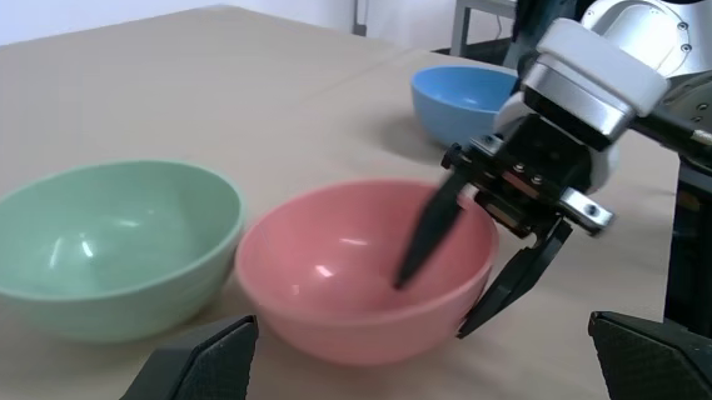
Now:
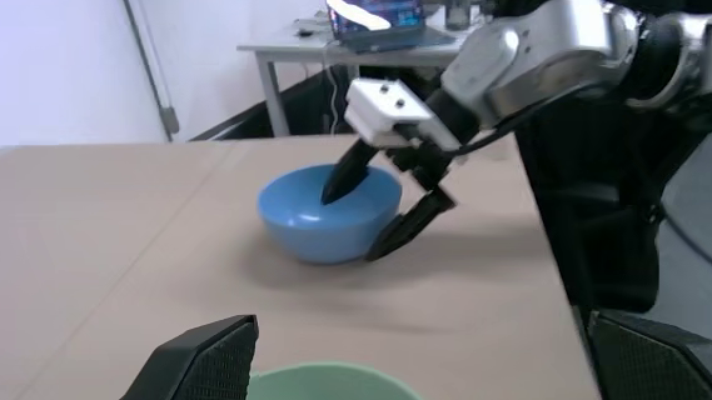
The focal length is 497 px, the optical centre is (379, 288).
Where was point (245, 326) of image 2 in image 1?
on the gripper
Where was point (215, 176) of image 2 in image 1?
[383, 68]
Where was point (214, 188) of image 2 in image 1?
[379, 75]
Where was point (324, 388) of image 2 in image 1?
[416, 203]
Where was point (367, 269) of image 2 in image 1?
hidden
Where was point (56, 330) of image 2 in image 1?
[216, 131]
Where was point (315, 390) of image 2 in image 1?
[407, 203]
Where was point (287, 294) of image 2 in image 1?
[410, 161]
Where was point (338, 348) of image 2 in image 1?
hidden
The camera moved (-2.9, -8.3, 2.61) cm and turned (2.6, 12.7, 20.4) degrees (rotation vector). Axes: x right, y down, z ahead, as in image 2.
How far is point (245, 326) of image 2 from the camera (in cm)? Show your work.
Same point in image 1: it moves with the camera, so can't triangulate
Depth: about 9.5 cm
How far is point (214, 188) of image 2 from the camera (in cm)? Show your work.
Same point in image 1: (379, 75)
Lens distortion: small
With the camera's turn undone = (379, 75) rotated by (-2.6, -12.7, -20.4) degrees = (197, 126)
Parallax in y = 126 - 188 = -62 px
Pixels from centre = 126 - 288 = -162 px
Depth = (focal length * move down - pixels from centre * move ahead) / parallax = (497 * (-8.3) - (-162) * 2.61) / (-62) = (-4125.1 - (-422.82)) / (-62) = -3702.28 / (-62) = 59.7 cm
